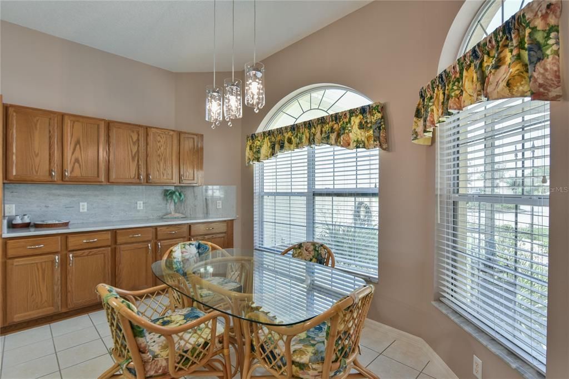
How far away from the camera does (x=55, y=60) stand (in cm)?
323

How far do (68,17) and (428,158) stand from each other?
12.1ft

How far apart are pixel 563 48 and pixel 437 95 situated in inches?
30.0

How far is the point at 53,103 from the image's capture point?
3211mm

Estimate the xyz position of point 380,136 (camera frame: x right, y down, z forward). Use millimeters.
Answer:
(847, -466, 2531)

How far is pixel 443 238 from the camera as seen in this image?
7.09 ft

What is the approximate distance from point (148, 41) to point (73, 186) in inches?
75.1

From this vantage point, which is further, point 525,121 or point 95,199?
point 95,199

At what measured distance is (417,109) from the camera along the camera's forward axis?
2.19 m

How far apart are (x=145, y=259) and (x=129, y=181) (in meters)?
0.96

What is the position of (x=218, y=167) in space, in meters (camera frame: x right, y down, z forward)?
(-1.00, -0.33, 4.35)

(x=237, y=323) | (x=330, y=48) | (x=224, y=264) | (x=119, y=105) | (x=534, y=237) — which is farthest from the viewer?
(x=119, y=105)

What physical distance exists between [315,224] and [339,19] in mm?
2202

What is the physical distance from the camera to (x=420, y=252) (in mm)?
2338

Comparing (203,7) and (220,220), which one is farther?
(220,220)

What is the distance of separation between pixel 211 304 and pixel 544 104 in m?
1.98

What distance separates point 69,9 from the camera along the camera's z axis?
2768 mm

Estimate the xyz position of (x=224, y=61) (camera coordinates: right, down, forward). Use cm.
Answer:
(-82, -174, 391)

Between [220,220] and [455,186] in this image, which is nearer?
[455,186]

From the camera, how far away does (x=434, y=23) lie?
2193 millimetres

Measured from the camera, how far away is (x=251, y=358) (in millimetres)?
1641

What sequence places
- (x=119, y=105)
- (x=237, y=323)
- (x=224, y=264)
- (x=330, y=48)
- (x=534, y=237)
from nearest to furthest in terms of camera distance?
(x=534, y=237) → (x=237, y=323) → (x=224, y=264) → (x=330, y=48) → (x=119, y=105)

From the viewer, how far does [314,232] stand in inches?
133
